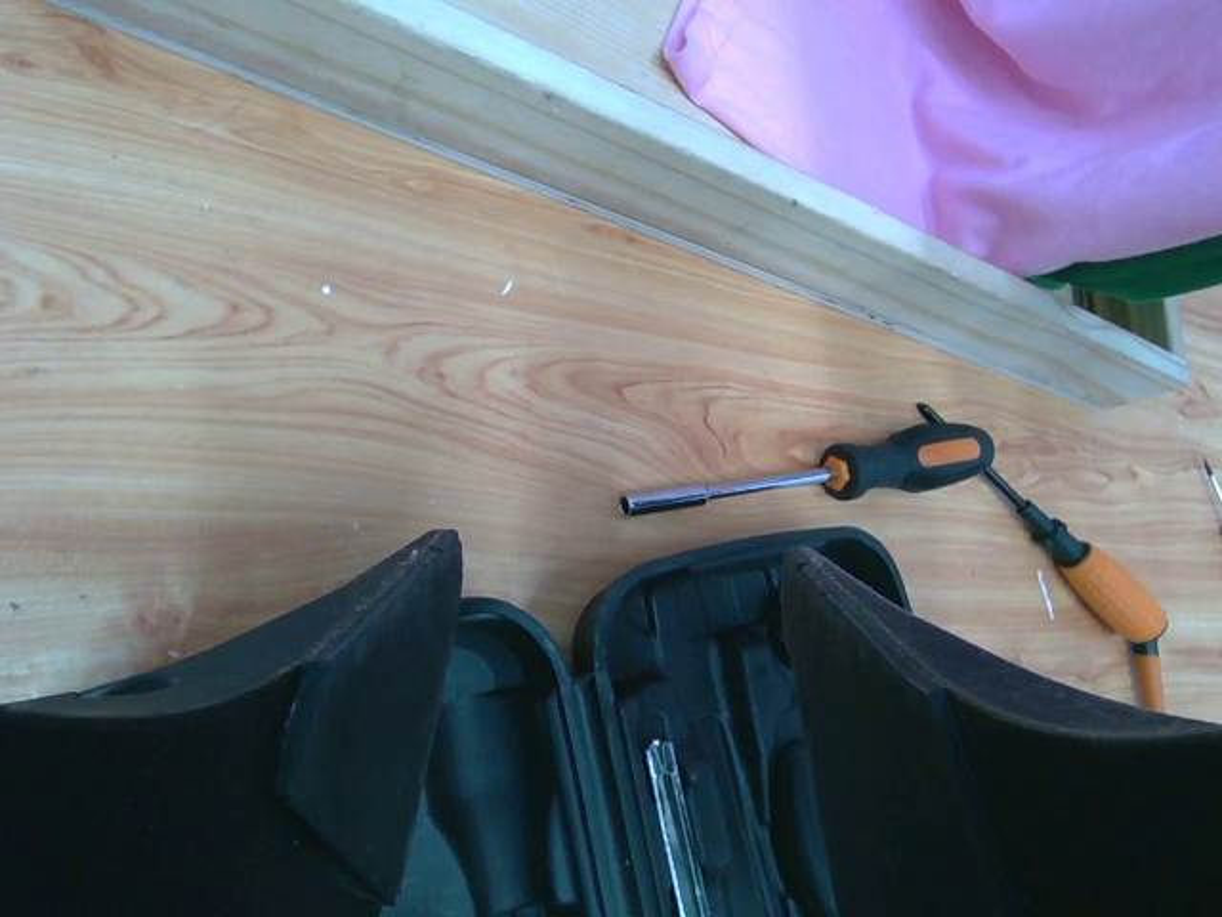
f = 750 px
<question>Can you tell how far the orange handle at (1121, 602) is from the camera? A rough figure will do. Answer in a sentence.</question>
<answer>The orange handle at (1121, 602) appears at a camera distance of 39 cm.</answer>
<question>In this image, is the orange handle at (1121, 602) narrower than 1 cm? True or false?</question>
<answer>false</answer>
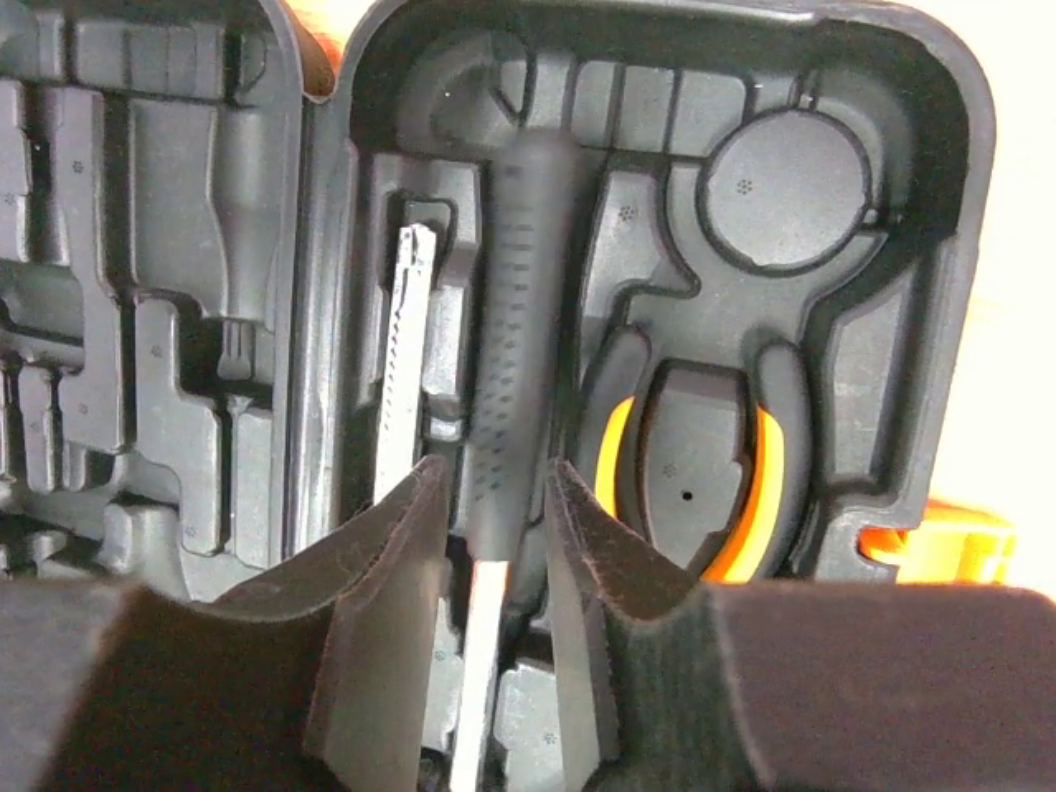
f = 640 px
<question>Can you tell how far the dotted black handle is from the camera? A rough figure will do. Answer in a sentence.</question>
<answer>The dotted black handle appears at a camera distance of 15 cm.</answer>
<question>In this image, is the dotted black handle narrower than 3 cm? True or false?</question>
<answer>true</answer>
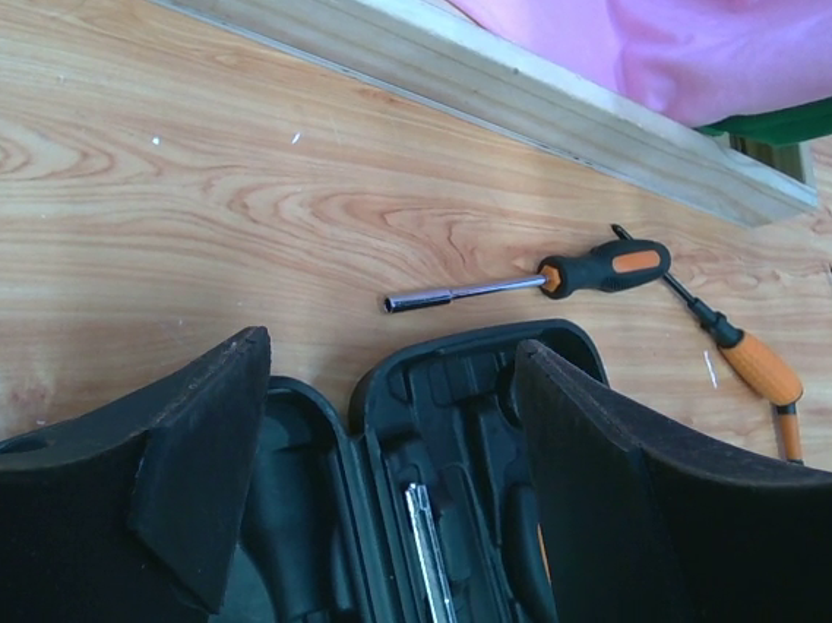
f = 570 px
<question>Can you tell how far the orange handle at (762, 370) is from the camera? A rough figure will do. Answer in a sentence.</question>
<answer>The orange handle at (762, 370) appears at a camera distance of 39 cm.</answer>
